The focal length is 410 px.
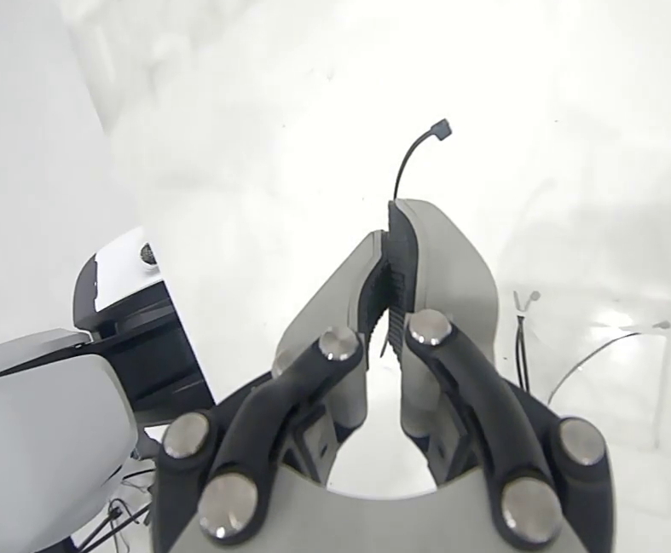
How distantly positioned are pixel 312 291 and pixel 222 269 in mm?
88

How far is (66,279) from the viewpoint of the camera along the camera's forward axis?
1.838m

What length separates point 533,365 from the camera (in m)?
0.231

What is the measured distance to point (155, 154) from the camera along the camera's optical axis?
0.352 metres

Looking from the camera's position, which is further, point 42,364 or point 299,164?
point 42,364

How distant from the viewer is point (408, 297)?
104mm

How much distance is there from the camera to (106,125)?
0.376 meters

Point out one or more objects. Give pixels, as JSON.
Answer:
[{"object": "zip tie", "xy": [441, 129]}]

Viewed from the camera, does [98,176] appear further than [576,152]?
Yes

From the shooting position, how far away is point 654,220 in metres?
0.181

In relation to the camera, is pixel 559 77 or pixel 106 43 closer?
pixel 559 77

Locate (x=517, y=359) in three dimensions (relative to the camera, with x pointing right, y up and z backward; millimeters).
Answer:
(106, -48, -234)

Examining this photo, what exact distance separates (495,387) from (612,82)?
7.11 inches

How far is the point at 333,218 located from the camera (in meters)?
0.275

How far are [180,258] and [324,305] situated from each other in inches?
11.84

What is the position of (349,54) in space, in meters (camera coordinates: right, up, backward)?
(0.009, 0.137, -0.239)

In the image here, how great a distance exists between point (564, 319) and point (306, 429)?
18.7 centimetres

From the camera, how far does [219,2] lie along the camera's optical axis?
279mm
